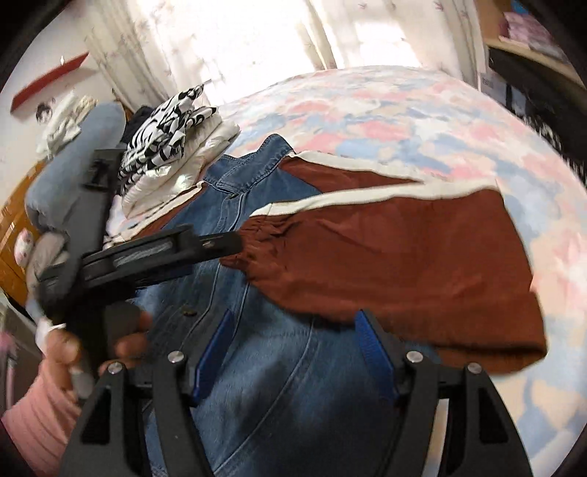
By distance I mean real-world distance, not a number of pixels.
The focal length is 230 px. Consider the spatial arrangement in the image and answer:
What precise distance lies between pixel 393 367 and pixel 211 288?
226 millimetres

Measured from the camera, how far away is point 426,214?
20.8 cm

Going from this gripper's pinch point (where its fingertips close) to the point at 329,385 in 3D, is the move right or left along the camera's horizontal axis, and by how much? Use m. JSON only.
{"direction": "right", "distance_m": 0.024}

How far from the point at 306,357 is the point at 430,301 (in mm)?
108

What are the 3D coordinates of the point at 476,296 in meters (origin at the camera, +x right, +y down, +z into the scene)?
(0.149, 0.036, 0.138)

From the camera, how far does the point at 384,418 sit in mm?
112

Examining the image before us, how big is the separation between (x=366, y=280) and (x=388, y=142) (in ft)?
0.943

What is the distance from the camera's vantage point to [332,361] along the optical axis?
154mm

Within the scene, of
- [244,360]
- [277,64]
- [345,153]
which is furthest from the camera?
[277,64]

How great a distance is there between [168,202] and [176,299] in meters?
0.262

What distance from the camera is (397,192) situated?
0.777ft

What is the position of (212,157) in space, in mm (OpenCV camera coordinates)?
(-203, -234, 494)

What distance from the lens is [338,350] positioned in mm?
158

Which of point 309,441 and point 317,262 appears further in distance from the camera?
point 317,262

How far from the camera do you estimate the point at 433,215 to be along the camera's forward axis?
8.04 inches

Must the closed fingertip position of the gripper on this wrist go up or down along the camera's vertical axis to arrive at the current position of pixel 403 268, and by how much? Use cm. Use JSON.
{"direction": "up", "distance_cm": 2.3}

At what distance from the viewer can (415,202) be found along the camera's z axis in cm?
22.0

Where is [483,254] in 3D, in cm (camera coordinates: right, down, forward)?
(17.7, 0.2, 15.6)

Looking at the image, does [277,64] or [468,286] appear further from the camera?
[277,64]

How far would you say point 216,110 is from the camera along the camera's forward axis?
470 mm

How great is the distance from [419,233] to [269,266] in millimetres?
150

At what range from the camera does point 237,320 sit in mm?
210

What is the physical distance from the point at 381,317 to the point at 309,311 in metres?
0.060

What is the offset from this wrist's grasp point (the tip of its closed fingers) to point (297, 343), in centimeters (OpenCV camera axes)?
(0.1, 3.9, 4.9)

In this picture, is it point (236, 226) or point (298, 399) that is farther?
point (236, 226)

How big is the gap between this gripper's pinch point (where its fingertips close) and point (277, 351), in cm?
6.9

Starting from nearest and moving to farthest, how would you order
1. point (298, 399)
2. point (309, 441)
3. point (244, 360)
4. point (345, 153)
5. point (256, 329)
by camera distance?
point (309, 441) → point (298, 399) → point (244, 360) → point (256, 329) → point (345, 153)
